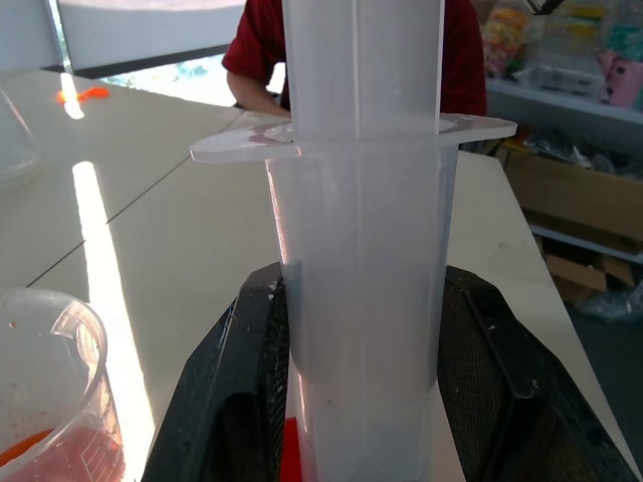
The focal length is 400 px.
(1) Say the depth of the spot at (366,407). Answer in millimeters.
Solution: 88 millimeters
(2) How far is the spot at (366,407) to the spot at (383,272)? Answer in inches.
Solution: 1.3 inches
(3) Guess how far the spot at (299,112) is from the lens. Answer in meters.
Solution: 0.071 meters
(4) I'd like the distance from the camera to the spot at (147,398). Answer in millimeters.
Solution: 224 millimeters
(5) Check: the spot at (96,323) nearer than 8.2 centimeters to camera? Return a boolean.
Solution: false
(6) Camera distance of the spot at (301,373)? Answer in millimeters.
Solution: 91 millimeters
